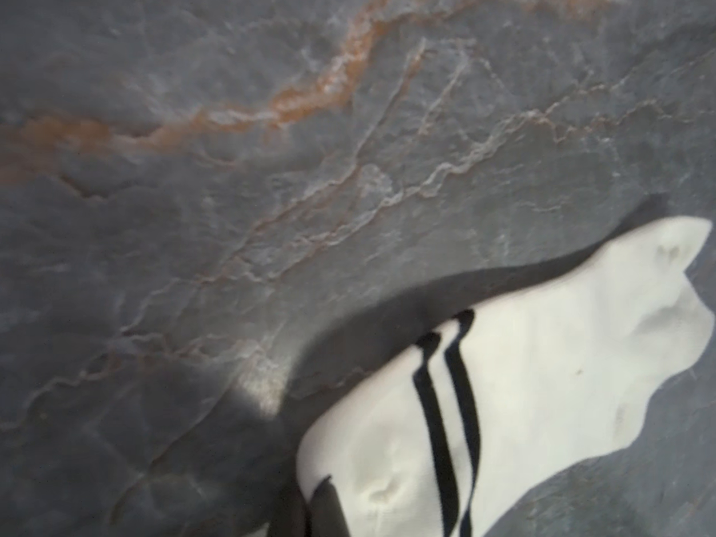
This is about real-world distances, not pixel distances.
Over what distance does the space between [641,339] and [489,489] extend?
0.087 m

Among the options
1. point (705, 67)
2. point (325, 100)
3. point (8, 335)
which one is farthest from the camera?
point (705, 67)

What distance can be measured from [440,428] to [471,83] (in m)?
0.089

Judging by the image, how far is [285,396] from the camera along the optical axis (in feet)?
0.299

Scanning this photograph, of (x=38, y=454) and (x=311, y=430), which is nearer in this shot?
(x=38, y=454)

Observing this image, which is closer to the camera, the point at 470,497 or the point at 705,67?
the point at 470,497

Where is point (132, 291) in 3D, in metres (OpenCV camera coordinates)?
(-0.044, 0.004, 0.069)

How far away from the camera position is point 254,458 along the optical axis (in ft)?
0.291

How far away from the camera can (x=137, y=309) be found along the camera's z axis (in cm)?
7.0

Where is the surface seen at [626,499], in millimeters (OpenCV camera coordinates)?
(126, 104, 202)

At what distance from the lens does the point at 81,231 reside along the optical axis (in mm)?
63

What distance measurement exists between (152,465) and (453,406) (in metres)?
0.084

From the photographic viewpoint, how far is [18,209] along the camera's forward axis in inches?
2.24

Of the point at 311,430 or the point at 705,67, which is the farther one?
the point at 705,67

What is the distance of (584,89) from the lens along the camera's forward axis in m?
0.133

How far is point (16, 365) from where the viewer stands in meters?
0.059

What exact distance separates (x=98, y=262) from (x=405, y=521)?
0.342 feet

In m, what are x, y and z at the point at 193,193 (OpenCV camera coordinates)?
(-0.033, -0.014, 0.073)

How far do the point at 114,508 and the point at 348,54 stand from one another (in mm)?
104

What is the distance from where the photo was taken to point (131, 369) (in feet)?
0.231

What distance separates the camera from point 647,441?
20.2 cm

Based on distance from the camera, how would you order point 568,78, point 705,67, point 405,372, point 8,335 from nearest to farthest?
point 8,335 → point 405,372 → point 568,78 → point 705,67

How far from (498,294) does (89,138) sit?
114 millimetres
